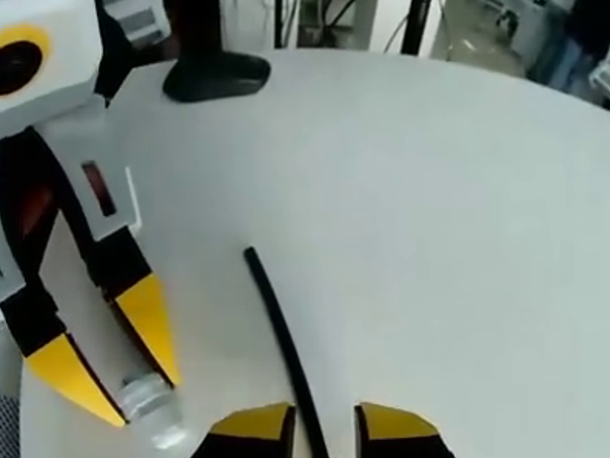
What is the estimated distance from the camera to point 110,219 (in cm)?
11.5

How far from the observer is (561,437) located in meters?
0.111

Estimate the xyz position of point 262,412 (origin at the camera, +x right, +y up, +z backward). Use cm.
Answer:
(-1.4, -5.8, -9.1)

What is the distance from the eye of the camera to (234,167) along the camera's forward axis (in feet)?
0.707

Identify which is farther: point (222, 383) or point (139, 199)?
point (139, 199)

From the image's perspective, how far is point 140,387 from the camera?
110 mm

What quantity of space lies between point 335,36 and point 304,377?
2402mm

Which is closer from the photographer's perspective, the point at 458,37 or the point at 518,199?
the point at 518,199

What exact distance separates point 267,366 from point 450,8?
4.704 m

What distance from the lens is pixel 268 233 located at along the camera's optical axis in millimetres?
184

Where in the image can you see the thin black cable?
(274, 313)

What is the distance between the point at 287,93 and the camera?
0.280m

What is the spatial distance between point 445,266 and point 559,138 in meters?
0.294

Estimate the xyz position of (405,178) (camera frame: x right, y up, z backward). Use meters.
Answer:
(0.070, 0.036, -0.219)

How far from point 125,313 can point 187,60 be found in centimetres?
24.5

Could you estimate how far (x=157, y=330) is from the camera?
12.0cm

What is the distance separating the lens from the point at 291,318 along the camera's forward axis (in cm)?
15.4

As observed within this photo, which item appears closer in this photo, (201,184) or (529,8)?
(201,184)
